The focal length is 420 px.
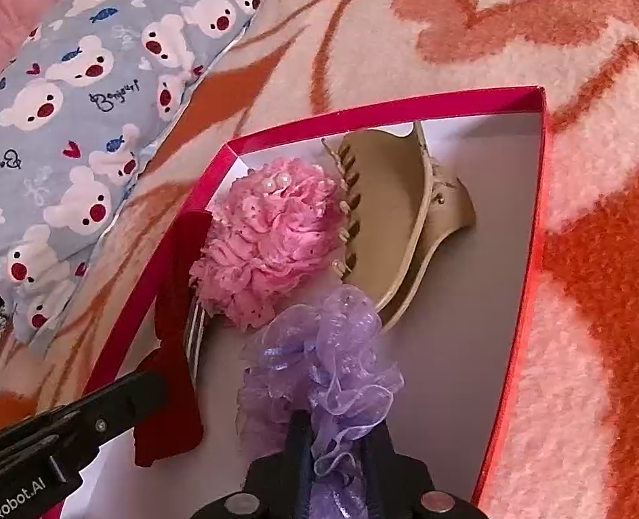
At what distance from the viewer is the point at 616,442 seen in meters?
0.097

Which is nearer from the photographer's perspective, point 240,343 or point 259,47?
point 240,343

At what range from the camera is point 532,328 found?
0.132 meters

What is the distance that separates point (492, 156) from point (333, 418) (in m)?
0.139

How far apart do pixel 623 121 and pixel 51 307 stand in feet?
1.623

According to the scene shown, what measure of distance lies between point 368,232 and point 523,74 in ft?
0.482

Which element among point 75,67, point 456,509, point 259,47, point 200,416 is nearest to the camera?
point 456,509

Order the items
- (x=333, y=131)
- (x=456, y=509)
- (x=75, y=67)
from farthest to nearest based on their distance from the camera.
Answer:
(x=75, y=67), (x=333, y=131), (x=456, y=509)

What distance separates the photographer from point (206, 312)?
0.204 meters

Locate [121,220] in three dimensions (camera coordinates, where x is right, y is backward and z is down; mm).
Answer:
(-210, -410, -46)

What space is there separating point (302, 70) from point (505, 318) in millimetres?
297

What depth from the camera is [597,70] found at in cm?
17.8

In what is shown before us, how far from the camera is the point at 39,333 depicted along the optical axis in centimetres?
37.0

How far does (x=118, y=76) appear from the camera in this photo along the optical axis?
388mm

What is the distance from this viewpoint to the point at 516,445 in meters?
0.113

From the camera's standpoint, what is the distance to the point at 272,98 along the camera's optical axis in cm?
35.5

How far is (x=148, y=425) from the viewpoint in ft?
0.570

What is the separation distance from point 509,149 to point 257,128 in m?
0.223

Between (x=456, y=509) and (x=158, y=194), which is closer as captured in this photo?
(x=456, y=509)

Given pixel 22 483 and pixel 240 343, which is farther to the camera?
pixel 240 343

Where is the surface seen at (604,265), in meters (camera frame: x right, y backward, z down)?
(0.106, -0.130, -0.001)

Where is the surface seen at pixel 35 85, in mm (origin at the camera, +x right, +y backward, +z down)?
(-305, -350, -201)

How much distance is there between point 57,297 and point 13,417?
14.2 centimetres
